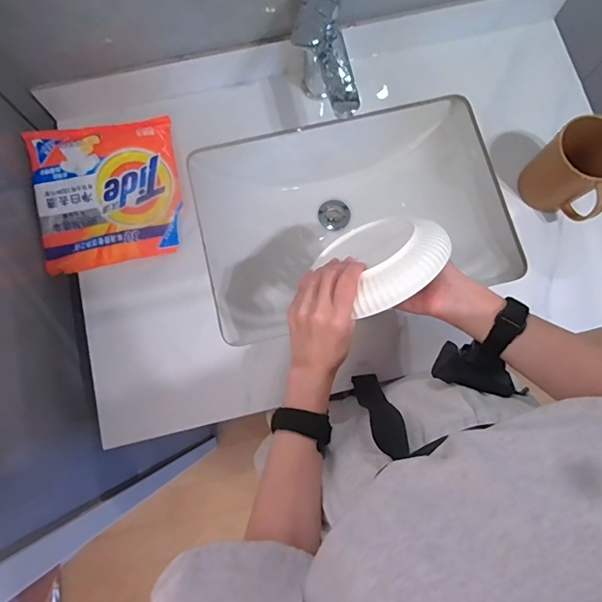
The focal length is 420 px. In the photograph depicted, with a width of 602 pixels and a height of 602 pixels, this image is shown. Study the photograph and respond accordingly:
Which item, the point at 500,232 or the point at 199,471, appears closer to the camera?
the point at 500,232

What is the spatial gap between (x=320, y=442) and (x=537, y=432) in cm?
20.7

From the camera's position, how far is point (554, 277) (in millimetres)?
601

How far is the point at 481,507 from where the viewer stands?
0.737ft

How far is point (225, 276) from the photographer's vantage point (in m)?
0.646

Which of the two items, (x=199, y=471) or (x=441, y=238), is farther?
(x=199, y=471)

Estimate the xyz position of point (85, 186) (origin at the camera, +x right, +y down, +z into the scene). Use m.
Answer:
(-0.313, -0.166, 0.604)

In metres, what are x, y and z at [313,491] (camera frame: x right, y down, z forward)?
(0.012, 0.177, 0.386)

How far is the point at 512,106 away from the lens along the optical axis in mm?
709

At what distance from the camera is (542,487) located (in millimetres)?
217

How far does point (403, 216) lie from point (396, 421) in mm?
495

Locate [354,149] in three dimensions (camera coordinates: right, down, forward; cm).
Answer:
(9.5, -26.8, 73.9)

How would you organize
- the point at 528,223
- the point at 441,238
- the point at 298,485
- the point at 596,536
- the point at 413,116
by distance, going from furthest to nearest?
1. the point at 413,116
2. the point at 528,223
3. the point at 441,238
4. the point at 298,485
5. the point at 596,536

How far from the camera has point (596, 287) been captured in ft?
1.971

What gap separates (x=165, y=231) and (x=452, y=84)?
1.752 ft

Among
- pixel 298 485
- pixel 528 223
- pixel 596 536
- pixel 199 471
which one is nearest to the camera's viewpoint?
pixel 596 536

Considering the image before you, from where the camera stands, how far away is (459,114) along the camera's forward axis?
0.674m

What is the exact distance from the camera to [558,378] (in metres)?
0.389

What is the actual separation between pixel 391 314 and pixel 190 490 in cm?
108.0

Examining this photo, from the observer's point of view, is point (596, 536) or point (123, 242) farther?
point (123, 242)

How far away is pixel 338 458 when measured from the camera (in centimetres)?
41.0

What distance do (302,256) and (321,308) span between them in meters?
0.339

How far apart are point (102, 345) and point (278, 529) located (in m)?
0.358
